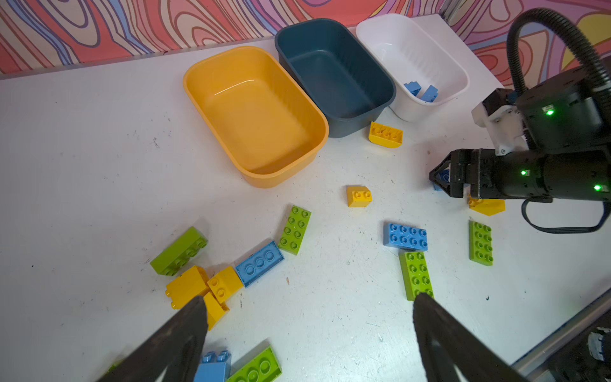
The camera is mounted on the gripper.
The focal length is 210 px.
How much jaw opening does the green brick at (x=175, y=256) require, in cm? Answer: 3.2
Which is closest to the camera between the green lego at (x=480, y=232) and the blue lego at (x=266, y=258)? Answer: blue lego
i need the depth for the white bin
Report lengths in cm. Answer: 51.9
